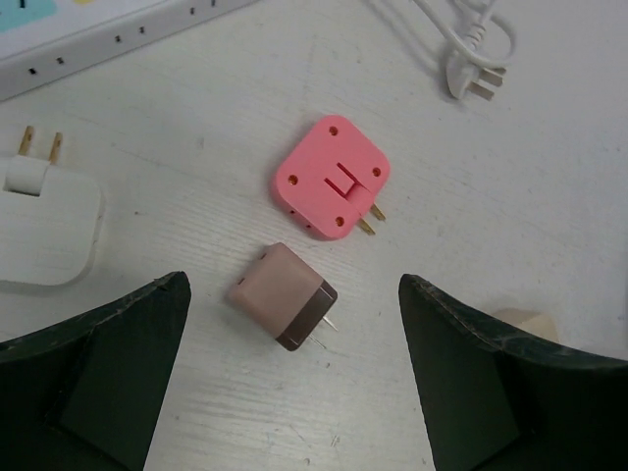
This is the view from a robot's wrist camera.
### If a tool must reach the white charger at [51, 205] from the side not facing the pink adapter at [328, 183], is that right or left, from the camera's view?
A. left
B. right
A. left

### For someone standing behind the camera and facing the same way, is the brown adapter at [280, 291] to their left or right of the white charger at [51, 205]?
A. right
B. left
A. right

### Sweeping your gaze up the frame from its lower edge, which would you notice first, the pink adapter at [328, 183] or the brown adapter at [280, 291]?
A. the pink adapter
B. the brown adapter
B. the brown adapter

